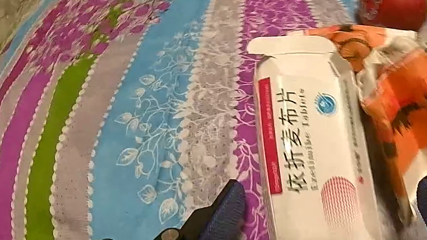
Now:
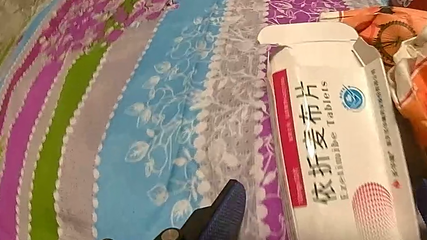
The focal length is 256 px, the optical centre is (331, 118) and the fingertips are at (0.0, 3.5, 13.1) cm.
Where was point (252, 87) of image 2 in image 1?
[227, 98]
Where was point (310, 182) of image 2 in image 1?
[286, 174]
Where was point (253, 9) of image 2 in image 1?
[228, 24]
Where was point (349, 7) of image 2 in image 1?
[317, 21]
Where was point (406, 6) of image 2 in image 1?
[370, 19]
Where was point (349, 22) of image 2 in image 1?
[323, 36]
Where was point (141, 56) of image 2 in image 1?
[127, 68]
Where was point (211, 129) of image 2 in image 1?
[193, 135]
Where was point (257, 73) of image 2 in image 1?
[232, 85]
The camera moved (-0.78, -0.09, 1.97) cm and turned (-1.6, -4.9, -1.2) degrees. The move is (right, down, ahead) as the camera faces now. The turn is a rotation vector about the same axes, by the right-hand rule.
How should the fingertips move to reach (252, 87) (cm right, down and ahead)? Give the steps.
Match in image 1: (227, 98)
Lens distortion: small
Without the rotation = (227, 98) rotated by (1.6, 4.9, 1.2) degrees = (252, 90)
Parallax in y = 90 - 87 = 3 px, too small to triangulate
Depth by eye ~ 15.6 cm
Right of the camera ~ -5.0 cm
Down from the camera ~ -1.9 cm
From the fingertips = (right, down, depth) - fingertips = (-5.0, -1.9, 15.6) - (0.0, 3.5, 13.1) = (-5.0, -5.4, 2.5) cm
Is that point where the fingertips would close? no
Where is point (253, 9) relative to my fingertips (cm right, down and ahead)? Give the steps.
Match in image 1: (228, 24)
Lens distortion: too large to triangulate
Depth by eye ~ 21.1 cm
Right of the camera ~ -7.2 cm
Down from the camera ~ -10.0 cm
From the fingertips = (right, down, depth) - fingertips = (-7.2, -10.0, 21.1) - (0.0, 3.5, 13.1) = (-7.2, -13.5, 8.0) cm
Is that point where the fingertips would close? no
